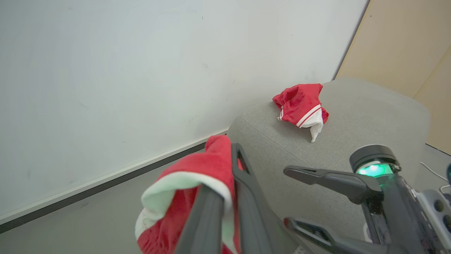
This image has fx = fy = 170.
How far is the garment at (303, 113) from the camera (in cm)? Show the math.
Real size ~ 13.6 cm
Opposite edges: (278, 119), (324, 109)
Size in the image = sqrt((324 - 278)**2 + (119 - 109)**2) = 47 px
Distance = focal length * real size / size in the image = 170 * 13.6 / 47 = 49.2 cm
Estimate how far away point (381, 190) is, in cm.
15.1
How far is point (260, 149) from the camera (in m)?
0.548
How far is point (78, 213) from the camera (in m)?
0.591
